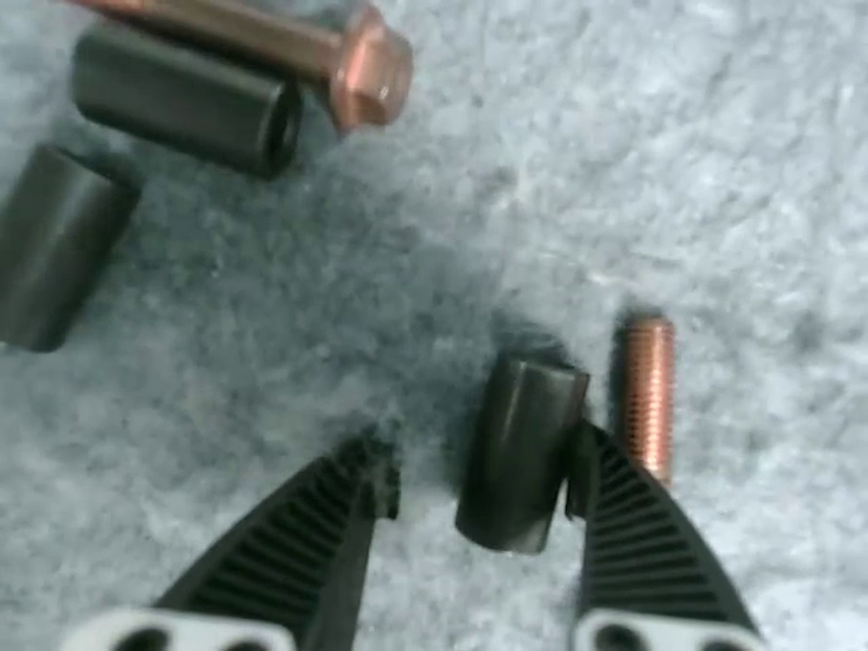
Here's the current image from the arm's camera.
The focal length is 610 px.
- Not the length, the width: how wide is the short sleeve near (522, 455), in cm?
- roughly 1.7 cm
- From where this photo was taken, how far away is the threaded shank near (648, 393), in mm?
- roughly 114 mm
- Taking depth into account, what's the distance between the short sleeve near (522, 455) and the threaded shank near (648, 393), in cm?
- roughly 2.8 cm
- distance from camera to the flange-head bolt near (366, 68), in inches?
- roughly 4.0 in
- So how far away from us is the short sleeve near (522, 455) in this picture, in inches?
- roughly 4.1 in
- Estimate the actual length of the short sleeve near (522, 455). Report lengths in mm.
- roughly 33 mm
